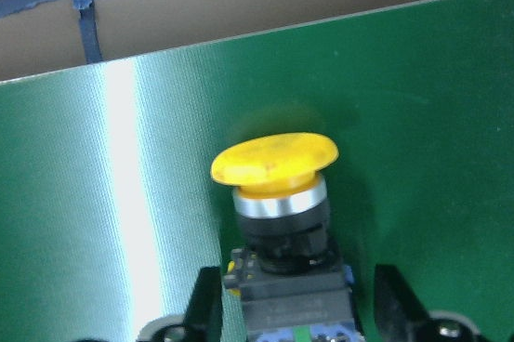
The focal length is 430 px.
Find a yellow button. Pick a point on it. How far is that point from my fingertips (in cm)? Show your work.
Where the fingertips would meet: at (296, 287), depth ≈ 16.0 cm
Yellow button: at (274, 164), depth ≈ 13.3 cm
Forward = object depth − fingertip depth = 13.3 − 16.0 = -2.7 cm
Right of the fingertips ≈ -0.9 cm
Down from the fingertips ≈ -4.7 cm
Straight-line distance = √(forward² + right² + down²) = √((-2.7)² + (-0.9)² + (-4.7)²) = 5.5 cm
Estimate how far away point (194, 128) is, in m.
0.153
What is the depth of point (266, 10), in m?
0.215
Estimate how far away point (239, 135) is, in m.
0.152
